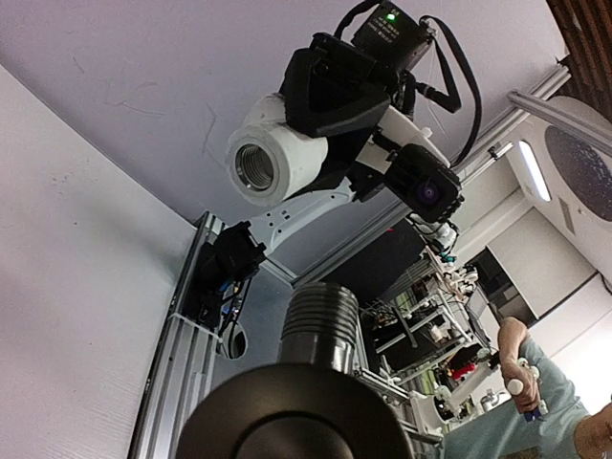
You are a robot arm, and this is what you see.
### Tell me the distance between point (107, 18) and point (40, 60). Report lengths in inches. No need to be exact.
8 in

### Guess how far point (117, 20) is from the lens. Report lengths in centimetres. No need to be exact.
49 cm

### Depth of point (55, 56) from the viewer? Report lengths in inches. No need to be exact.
20 in

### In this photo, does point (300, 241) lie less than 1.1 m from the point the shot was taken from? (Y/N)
Y

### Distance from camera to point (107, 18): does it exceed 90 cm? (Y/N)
N

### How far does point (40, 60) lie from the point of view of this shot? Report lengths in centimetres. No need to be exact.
49 cm

